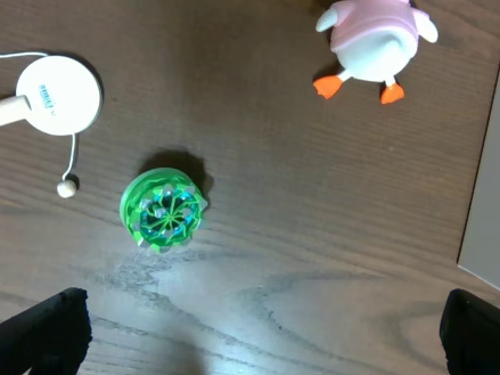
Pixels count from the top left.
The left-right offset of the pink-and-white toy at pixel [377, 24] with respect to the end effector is 6.9 cm right.
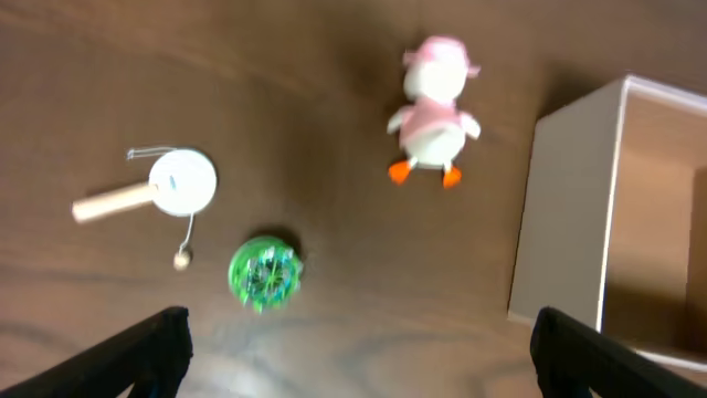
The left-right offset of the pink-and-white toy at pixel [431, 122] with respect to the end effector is 5.9 cm right.
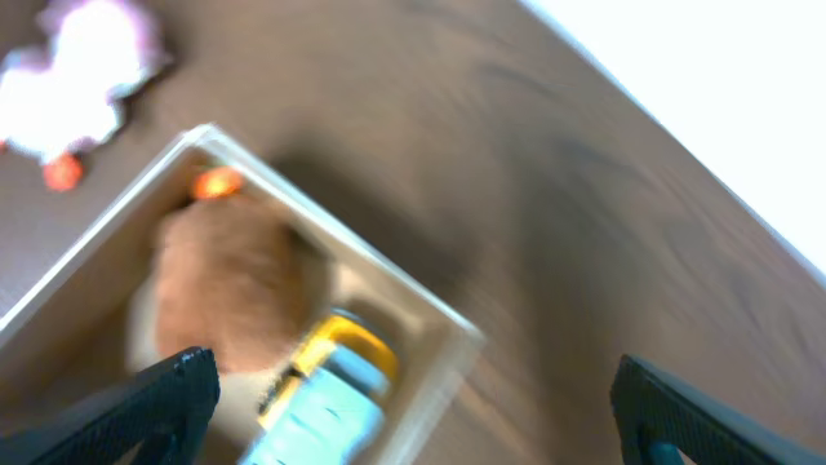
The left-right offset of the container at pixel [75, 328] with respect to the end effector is 19.2 cm left.
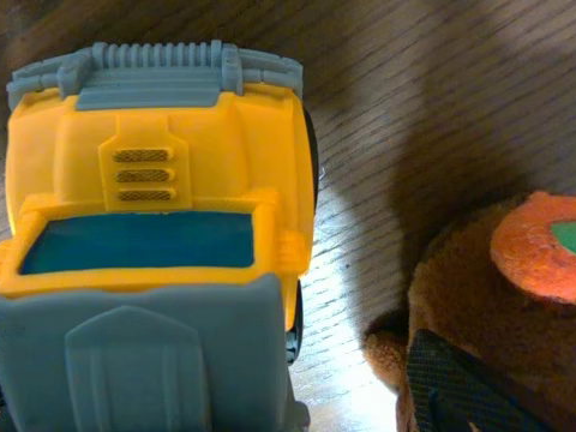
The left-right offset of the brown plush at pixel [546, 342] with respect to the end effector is 6.6 cm right.
